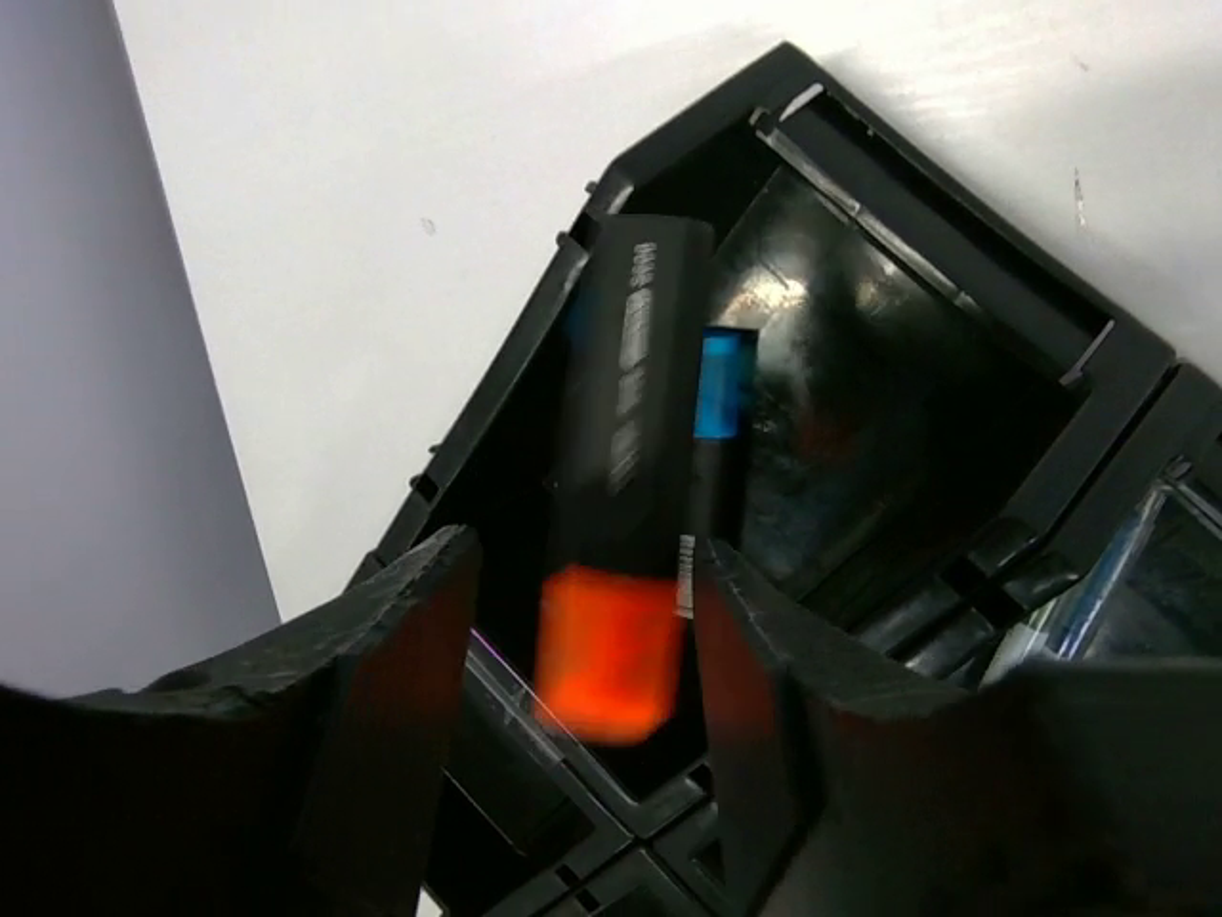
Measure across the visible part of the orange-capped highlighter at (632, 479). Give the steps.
True size ≈ 2.8 cm
Endpoints: (559, 473), (688, 485)
Apparent size = √((688 - 559)² + (485 - 473)²) = 130 px
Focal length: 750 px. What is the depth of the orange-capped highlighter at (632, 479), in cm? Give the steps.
Distance from the camera = focal length · true size / apparent size = 750 · 2.8 / 130 = 16.2 cm
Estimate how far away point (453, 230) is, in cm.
28.4
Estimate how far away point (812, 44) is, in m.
0.211
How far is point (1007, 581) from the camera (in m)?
0.150
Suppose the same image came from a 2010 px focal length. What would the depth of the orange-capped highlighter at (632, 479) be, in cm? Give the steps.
Distance from the camera = focal length · true size / apparent size = 2010 · 2.8 / 130 = 43.3 cm
